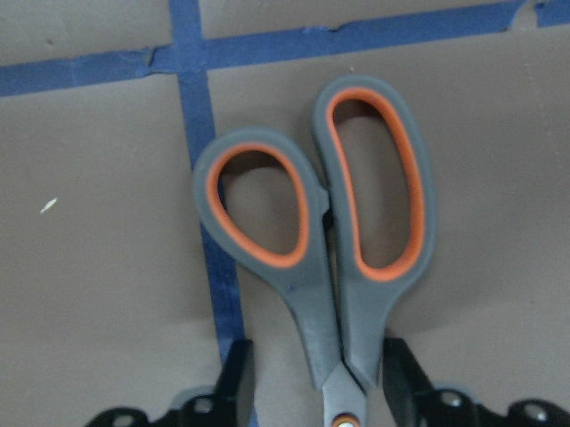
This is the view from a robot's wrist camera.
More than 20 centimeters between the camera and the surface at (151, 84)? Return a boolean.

False

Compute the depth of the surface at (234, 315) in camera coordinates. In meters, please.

It's 0.147 meters away.

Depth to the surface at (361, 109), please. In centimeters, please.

That's 14.1 centimeters.

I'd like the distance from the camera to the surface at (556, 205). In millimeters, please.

146 millimeters or so.

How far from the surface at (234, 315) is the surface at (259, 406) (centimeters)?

They're about 3.6 centimeters apart.

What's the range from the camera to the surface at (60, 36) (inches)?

Around 5.4 inches.

